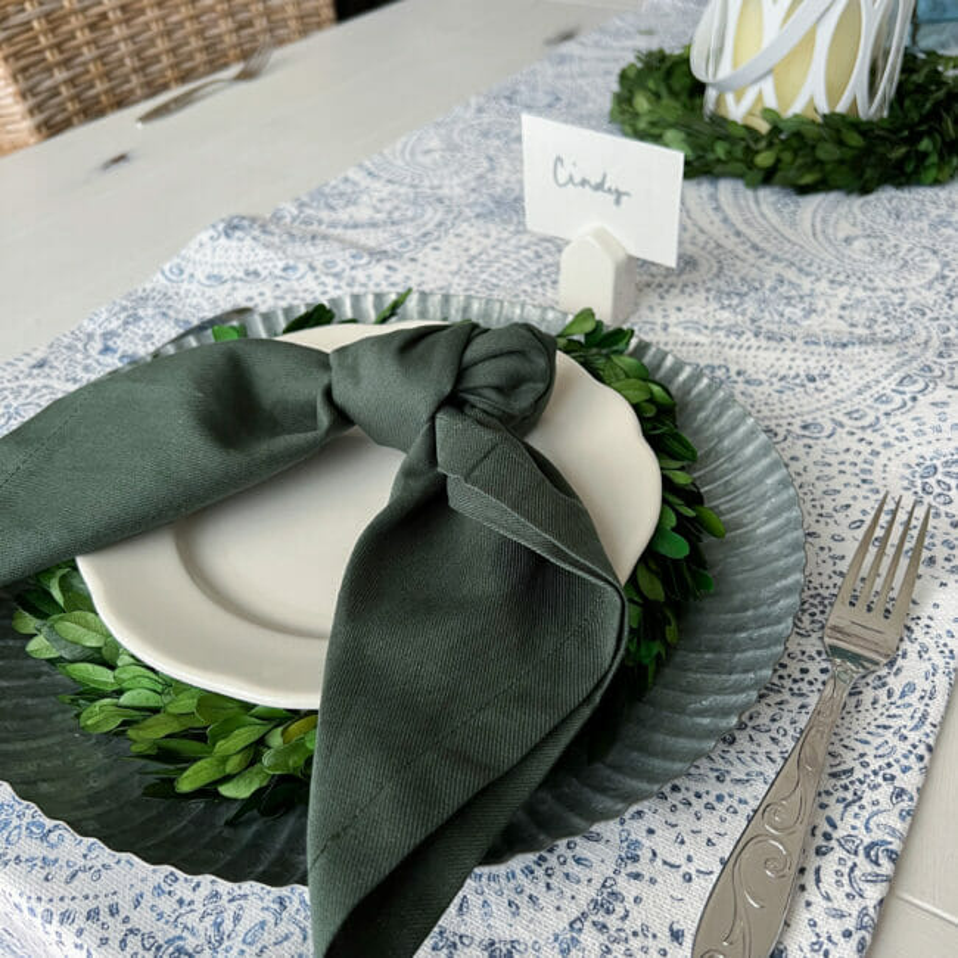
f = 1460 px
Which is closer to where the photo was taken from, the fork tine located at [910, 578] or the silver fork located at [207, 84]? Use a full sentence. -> Comparing the fork tine located at [910, 578] with the silver fork located at [207, 84], the nearer to the camera is the fork tine.
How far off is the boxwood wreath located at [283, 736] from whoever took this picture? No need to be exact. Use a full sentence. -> Looking through the camera, the boxwood wreath located at [283, 736] is about 486mm away.
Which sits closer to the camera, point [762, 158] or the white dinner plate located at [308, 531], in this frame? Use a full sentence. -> In this photo, of point [762, 158] and the white dinner plate located at [308, 531], the one closer to the camera is the white dinner plate located at [308, 531].
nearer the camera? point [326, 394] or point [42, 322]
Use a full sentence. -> From the camera's viewpoint, the closer of point [326, 394] and point [42, 322] is point [326, 394].
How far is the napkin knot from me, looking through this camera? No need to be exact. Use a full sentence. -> In camera coordinates, the napkin knot has a depth of 535mm.
